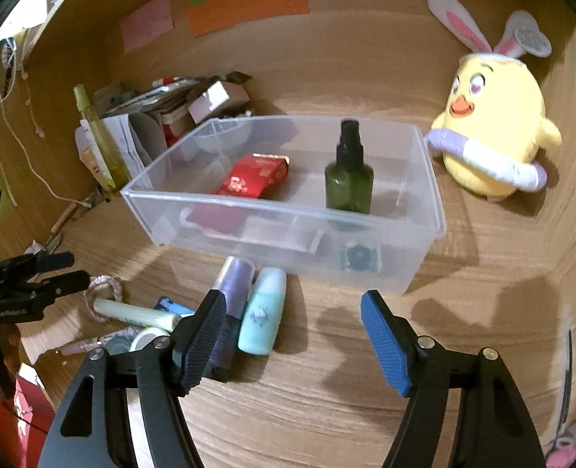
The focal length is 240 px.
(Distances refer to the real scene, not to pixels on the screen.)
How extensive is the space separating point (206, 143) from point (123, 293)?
206 millimetres

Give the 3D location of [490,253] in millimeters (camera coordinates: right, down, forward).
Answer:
(195, 19, 169)

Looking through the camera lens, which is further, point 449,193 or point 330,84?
point 330,84

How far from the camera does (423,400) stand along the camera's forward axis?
0.150 feet

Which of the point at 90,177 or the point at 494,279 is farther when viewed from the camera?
the point at 90,177

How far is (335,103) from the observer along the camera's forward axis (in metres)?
0.33

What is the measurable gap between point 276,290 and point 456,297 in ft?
0.46

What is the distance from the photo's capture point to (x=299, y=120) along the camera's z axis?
0.810 ft

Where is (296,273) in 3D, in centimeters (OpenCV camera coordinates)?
(0.7, 3.2, 18.9)

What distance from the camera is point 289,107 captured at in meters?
0.35

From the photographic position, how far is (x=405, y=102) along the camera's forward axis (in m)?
0.29

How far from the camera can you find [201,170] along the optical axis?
28.4 cm

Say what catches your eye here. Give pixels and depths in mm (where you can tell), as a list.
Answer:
- upright green spray bottle (349, 182): 181 mm
- yellow plush chick (490, 132)
- clear plastic bin (432, 179)
- tape roll (149, 335)
- mint bottle (263, 314): 147 mm
- red box (254, 179): 253 mm

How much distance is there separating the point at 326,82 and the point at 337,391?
37.6 centimetres

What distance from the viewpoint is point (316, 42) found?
0.26 meters

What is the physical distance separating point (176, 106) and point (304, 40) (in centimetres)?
21.7

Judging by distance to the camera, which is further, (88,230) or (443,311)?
(88,230)

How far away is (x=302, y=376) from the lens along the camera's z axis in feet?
0.44
